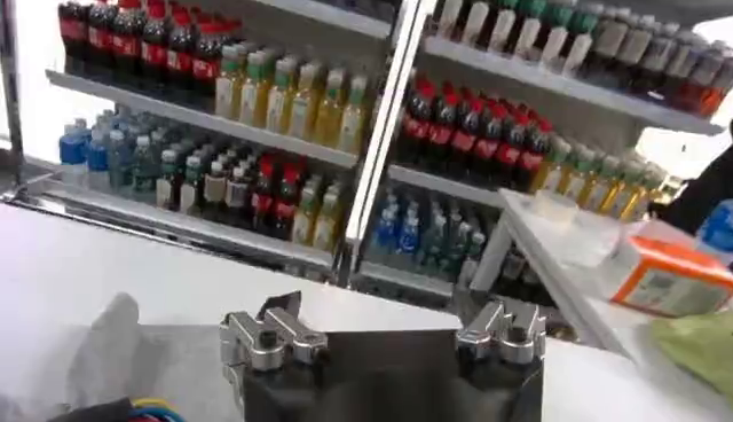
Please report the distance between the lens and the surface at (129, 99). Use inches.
40.9
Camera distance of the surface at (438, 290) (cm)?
121.2
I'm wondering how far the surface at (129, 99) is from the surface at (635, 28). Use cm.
138.4
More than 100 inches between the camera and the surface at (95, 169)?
No.
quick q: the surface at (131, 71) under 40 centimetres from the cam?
No.
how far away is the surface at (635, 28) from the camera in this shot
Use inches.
39.4
